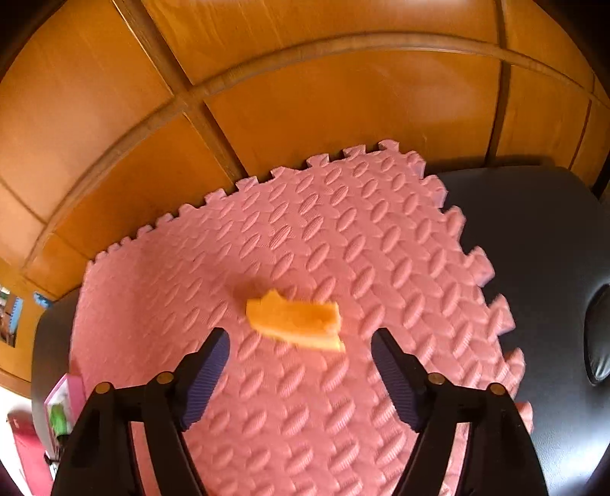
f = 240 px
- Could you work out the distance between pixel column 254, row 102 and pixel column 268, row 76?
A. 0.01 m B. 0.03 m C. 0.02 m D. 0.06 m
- B. 0.03 m
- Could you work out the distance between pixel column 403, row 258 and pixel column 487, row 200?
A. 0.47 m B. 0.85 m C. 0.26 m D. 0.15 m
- D. 0.15 m
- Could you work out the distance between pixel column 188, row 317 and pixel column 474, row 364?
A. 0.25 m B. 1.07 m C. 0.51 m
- A. 0.25 m
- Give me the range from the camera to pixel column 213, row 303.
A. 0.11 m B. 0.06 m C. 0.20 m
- C. 0.20 m
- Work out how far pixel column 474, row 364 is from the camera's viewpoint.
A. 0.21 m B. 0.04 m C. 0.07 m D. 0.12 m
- D. 0.12 m
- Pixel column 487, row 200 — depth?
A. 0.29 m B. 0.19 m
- B. 0.19 m
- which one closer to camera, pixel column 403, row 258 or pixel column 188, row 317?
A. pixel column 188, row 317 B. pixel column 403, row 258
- B. pixel column 403, row 258
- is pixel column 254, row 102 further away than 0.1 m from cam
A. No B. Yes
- B. Yes
